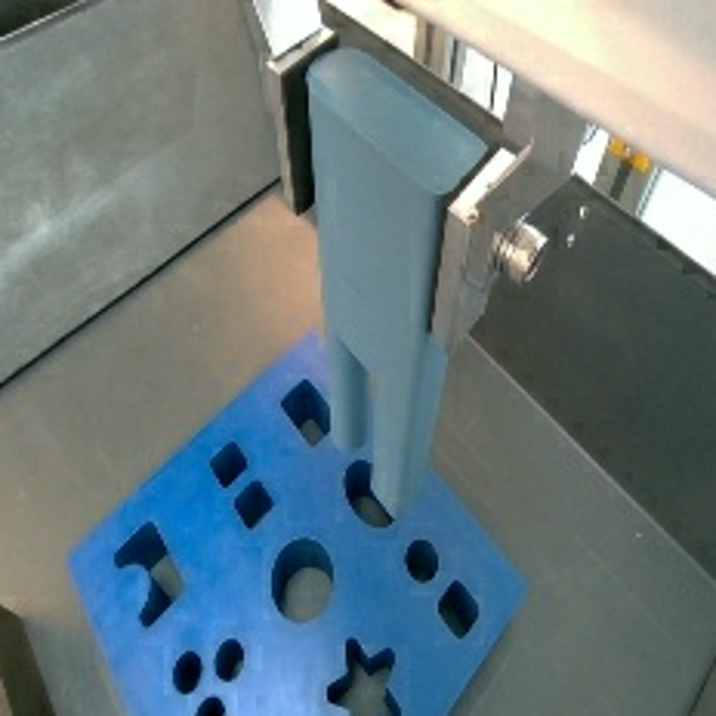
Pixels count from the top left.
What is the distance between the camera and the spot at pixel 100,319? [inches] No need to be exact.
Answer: The depth is 19in.
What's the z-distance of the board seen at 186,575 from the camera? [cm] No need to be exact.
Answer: About 33cm.
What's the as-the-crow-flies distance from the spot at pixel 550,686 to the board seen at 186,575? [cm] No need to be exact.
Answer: Around 26cm, point to point.
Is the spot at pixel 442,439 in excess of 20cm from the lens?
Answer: yes
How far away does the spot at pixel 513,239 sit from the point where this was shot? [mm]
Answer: It's about 108mm away.
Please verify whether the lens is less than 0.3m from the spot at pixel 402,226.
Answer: yes
